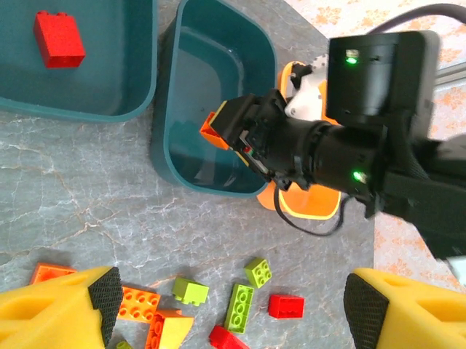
**Coming at the green square brick at (188,291) from the side nearest the gripper: is that from the left or right in the image?**
right

**In standard image coordinates, is the x value of the orange plate at (317,203) less than half the image width?**
no

